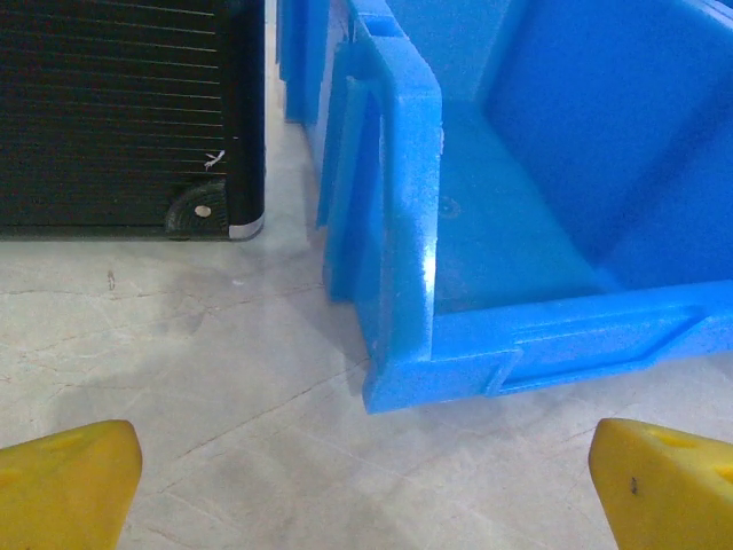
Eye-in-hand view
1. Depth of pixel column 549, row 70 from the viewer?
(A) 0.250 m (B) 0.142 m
A
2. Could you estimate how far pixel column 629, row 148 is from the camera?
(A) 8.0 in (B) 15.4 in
A
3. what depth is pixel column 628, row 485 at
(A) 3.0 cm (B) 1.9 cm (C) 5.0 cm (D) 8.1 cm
D
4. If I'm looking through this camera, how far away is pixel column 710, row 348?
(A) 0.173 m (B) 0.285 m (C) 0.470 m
A
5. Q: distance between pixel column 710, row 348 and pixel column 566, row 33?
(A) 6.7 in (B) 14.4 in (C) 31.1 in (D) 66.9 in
A
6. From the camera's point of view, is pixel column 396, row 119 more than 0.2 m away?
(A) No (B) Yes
A
